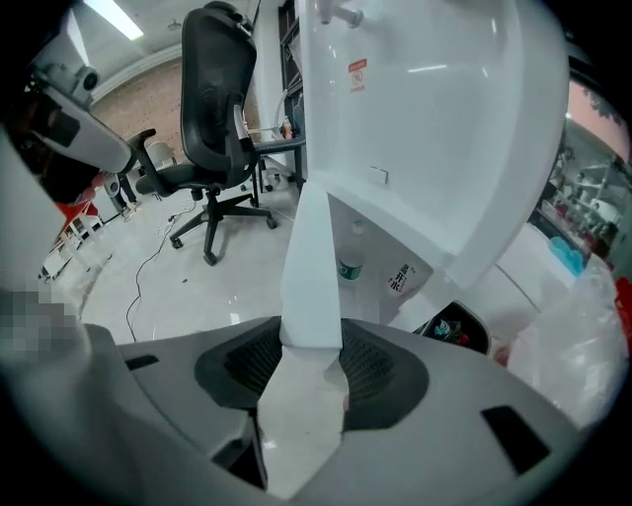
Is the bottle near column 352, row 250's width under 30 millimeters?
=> no
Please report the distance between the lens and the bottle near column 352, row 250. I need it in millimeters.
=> About 369 millimeters from the camera.
